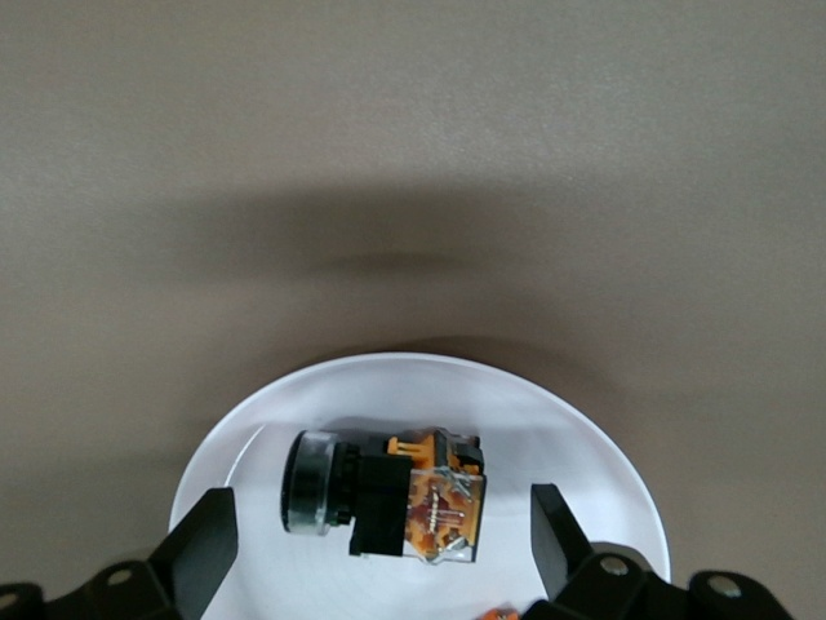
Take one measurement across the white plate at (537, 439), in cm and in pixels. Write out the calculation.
True size: about 16.7 cm
Edge pixels: (180, 486), (644, 486)
Size in the image = 644 - 180 = 464 px
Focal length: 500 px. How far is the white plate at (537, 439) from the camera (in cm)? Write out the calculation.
Distance = focal length * true size / size in the image = 500 * 16.7 / 464 = 18.0 cm
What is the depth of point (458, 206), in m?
0.169
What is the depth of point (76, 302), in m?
0.188
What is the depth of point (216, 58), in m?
0.162
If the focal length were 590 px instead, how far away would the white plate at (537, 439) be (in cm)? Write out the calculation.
Distance = focal length * true size / size in the image = 590 * 16.7 / 464 = 21.2 cm
